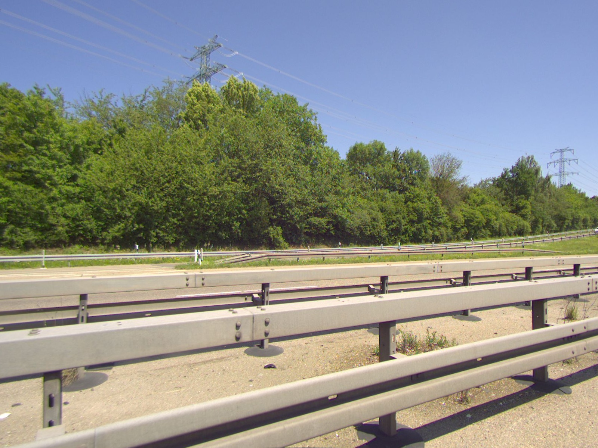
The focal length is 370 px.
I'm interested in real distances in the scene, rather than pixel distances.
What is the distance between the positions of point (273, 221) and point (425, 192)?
29074 mm

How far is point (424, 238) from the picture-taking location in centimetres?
5575

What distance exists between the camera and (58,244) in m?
27.5

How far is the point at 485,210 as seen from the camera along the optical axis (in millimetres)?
65558

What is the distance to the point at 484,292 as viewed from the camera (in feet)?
30.4

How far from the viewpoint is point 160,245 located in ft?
104

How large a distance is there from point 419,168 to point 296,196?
28.5 m

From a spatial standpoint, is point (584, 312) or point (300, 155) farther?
point (300, 155)

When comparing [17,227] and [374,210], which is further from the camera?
[374,210]

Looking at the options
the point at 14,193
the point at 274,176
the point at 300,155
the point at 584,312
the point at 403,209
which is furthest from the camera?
the point at 403,209

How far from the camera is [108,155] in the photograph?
28744mm

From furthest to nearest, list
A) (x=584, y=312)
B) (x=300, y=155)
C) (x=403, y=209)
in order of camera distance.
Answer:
(x=403, y=209), (x=300, y=155), (x=584, y=312)

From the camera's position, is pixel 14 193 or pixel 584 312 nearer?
pixel 584 312

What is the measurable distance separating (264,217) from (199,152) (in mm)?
8615

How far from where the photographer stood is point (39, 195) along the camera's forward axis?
26.1m

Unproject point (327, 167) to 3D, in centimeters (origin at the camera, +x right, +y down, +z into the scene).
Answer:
(361, -680, 4566)

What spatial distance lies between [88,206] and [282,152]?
18.3 metres

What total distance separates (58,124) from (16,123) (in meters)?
2.93

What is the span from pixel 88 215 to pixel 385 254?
23002mm

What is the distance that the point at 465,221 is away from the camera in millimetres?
63177

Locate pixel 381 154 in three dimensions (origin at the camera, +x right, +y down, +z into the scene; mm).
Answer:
(12459, -10157, 55471)

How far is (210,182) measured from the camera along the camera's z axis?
32864 millimetres

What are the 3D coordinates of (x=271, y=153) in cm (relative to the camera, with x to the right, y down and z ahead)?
(-264, -650, 3535)
